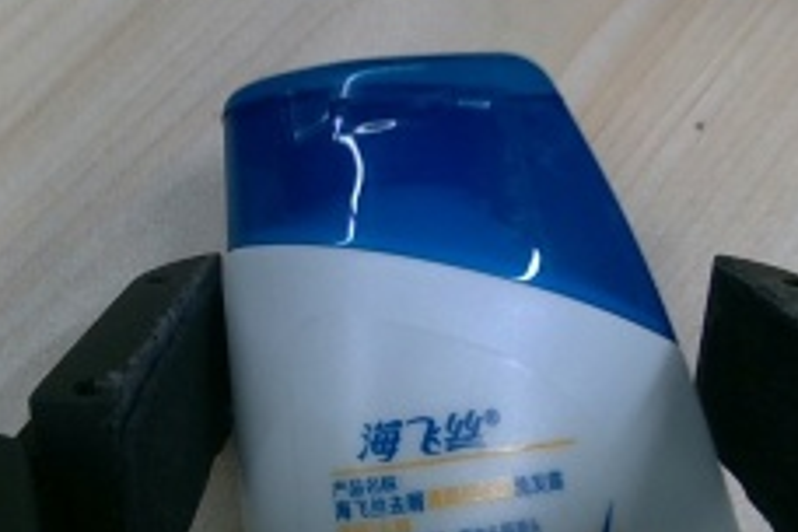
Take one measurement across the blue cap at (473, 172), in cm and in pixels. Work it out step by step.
Actual size ~ 4.7 cm
Edges: (224, 120), (614, 202)
Size in pixels = sqrt((614 - 224)**2 + (202 - 120)**2) = 399 px
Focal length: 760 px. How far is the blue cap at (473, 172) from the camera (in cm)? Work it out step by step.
Distance from the camera = focal length * actual size / size in pixels = 760 * 4.7 / 399 = 9.0 cm
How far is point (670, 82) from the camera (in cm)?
12.5
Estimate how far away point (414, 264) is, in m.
0.08
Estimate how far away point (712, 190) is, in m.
0.12
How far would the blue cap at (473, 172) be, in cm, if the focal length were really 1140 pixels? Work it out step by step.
Distance from the camera = focal length * actual size / size in pixels = 1140 * 4.7 / 399 = 13.4 cm
